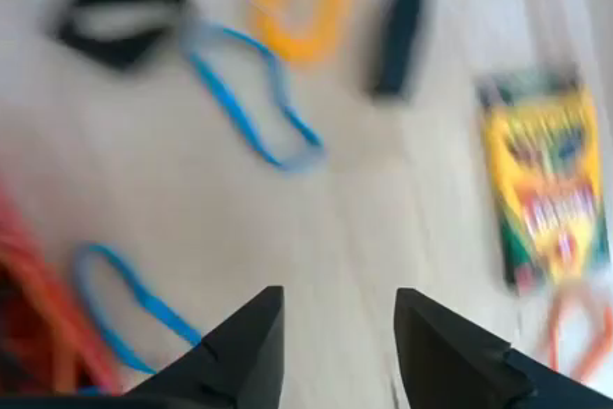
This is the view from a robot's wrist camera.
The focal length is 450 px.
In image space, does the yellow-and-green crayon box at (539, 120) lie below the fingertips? No.
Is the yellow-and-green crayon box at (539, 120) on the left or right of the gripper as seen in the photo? I'd say right.
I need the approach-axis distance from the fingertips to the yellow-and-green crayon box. Approx. 14.8 cm.
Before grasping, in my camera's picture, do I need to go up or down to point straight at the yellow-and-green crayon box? Up, toward the yellow-and-green crayon box.
